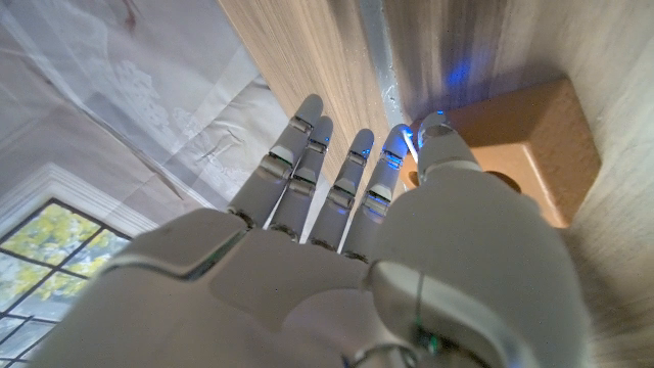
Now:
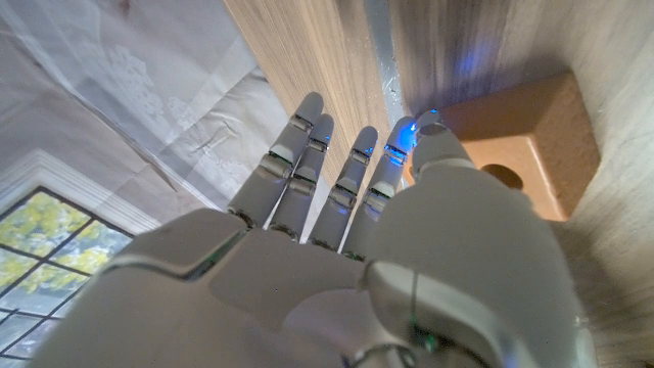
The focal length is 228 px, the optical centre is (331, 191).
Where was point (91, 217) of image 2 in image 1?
[101, 226]
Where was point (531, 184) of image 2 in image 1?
[529, 191]
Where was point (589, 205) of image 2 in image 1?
[593, 212]
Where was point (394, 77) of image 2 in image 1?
[393, 85]
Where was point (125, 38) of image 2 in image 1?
[131, 53]
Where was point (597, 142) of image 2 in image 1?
[597, 149]
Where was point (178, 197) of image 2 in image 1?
[184, 205]
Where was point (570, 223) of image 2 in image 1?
[575, 229]
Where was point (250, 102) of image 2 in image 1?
[254, 110]
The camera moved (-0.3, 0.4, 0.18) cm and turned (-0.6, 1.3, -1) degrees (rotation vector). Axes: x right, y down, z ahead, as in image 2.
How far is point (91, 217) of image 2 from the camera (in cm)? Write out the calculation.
Same point in image 1: (101, 226)
Lens distortion: small
Corrected for the turn = (101, 226) rotated by (0.6, -1.3, 1) degrees = (90, 220)
Parallax in y = 220 - 217 = 3 px, too small to triangulate
Estimated depth ≈ 28.9 cm
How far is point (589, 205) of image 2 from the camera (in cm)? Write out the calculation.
Same point in image 1: (593, 212)
Lens distortion: small
Corrected for the turn = (593, 212) rotated by (0.6, -1.3, 1) degrees = (581, 214)
Parallax in y = 214 - 205 = 9 px, too small to triangulate
Estimated depth ≈ 13.7 cm
